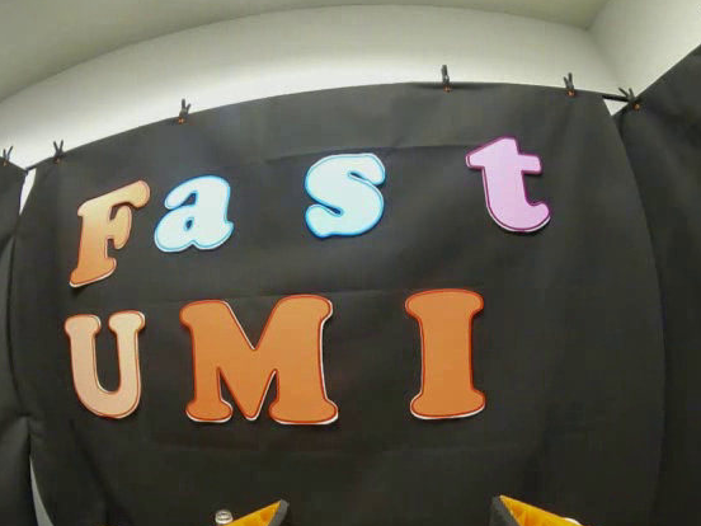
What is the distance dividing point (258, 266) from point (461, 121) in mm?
632

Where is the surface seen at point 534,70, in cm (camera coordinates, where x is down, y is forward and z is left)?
(-72.5, 106.7, -55.0)

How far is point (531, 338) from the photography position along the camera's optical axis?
29.89 inches

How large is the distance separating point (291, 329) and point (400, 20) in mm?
1252

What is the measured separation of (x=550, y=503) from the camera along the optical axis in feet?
2.108

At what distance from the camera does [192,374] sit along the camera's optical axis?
823 millimetres

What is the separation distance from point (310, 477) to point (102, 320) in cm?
67.3

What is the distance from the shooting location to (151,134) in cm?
104.9

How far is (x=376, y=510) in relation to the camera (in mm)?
688

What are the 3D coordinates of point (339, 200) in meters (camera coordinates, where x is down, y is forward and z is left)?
(-0.161, 0.907, 0.025)

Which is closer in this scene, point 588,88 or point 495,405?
point 495,405

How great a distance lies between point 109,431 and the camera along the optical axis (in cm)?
80.6

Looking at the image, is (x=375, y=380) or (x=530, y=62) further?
(x=530, y=62)

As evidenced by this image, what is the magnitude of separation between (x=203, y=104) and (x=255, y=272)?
2.263 feet

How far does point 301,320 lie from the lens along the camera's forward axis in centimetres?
82.6

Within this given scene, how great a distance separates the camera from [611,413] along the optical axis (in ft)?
2.245

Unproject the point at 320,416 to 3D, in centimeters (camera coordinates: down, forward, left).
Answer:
(34.6, 76.3, 6.4)

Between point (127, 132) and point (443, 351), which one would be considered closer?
point (443, 351)

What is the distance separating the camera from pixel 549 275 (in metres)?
0.795

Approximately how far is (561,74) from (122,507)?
1.906 m

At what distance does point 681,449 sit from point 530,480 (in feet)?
1.247
